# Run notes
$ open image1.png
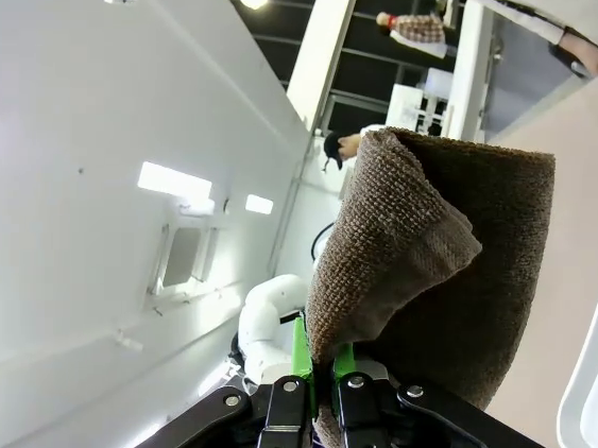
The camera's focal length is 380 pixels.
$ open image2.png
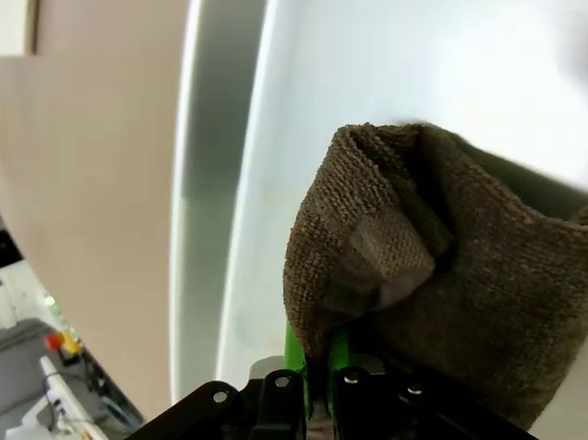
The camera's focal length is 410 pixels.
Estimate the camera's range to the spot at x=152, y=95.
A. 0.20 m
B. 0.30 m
A
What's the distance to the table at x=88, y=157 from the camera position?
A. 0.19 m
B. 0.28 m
B
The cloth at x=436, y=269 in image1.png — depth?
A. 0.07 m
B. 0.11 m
B
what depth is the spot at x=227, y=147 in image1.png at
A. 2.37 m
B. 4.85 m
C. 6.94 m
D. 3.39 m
D
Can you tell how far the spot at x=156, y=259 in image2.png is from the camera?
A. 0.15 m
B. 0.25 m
B
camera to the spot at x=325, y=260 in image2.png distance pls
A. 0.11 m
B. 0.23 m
A
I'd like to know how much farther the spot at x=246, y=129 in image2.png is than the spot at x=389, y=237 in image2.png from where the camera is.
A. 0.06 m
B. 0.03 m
A
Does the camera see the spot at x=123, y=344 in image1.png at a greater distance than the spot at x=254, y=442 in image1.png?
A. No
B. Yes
B
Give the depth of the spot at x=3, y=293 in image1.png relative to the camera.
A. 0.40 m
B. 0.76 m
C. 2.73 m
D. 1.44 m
D
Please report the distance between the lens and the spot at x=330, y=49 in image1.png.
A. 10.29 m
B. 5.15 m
B
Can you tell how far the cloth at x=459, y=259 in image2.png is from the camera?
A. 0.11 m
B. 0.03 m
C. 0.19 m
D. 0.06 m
A
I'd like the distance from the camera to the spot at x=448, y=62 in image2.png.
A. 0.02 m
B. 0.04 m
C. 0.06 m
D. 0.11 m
D
